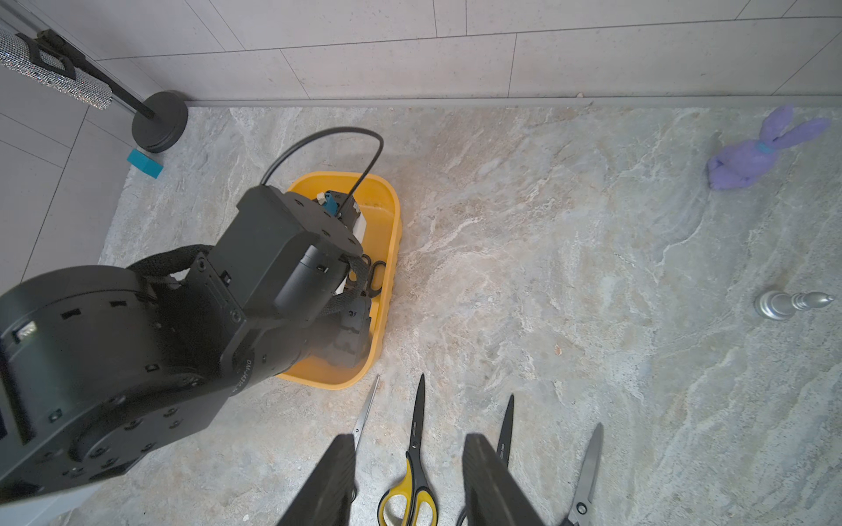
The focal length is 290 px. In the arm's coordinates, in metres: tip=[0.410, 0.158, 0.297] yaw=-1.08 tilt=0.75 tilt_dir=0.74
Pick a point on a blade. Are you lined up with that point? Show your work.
Blade: at (366, 406)
Spot straight below the gripper: (461, 385)
Gap right in the picture ≈ -0.123 m
Gap up in the picture ≈ -0.027 m
Picture right, in the arm's axes = (cos(yaw), sin(yaw)) = (cos(-1.08), sin(-1.08)) = (0.471, -0.882)
Picture up, in the arm's axes = (-sin(yaw), cos(yaw)) = (0.882, 0.471)
Move = gap right × picture right + gap up × picture up = -0.123 × (0.471, -0.882) + (-0.027) × (0.882, 0.471) = (-0.082, 0.096) m
New position = tip + move = (0.410, 0.158) + (-0.082, 0.096) = (0.328, 0.254) m
Distance to move = √((-0.082)² + 0.096²) = 0.126 m
Lined up (within 0.02 m)? 0.126 ≥ 0.02, so no
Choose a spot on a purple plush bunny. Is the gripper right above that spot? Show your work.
Purple plush bunny: at (747, 159)
Spot straight below the gripper: (461, 385)
Gap right in the picture ≈ 0.295 m
Gap up in the picture ≈ 0.213 m
Picture right, in the arm's axes = (cos(yaw), sin(yaw)) = (cos(-1.08), sin(-1.08)) = (0.471, -0.882)
Picture up, in the arm's axes = (-sin(yaw), cos(yaw)) = (0.882, 0.471)
Move = gap right × picture right + gap up × picture up = 0.295 × (0.471, -0.882) + 0.213 × (0.882, 0.471) = (0.327, -0.160) m
New position = tip + move = (0.410, 0.158) + (0.327, -0.160) = (0.737, -0.002) m
Distance to move = √(0.327² + (-0.160)²) = 0.364 m
Lined up (within 0.02 m)? 0.364 ≥ 0.02, so no
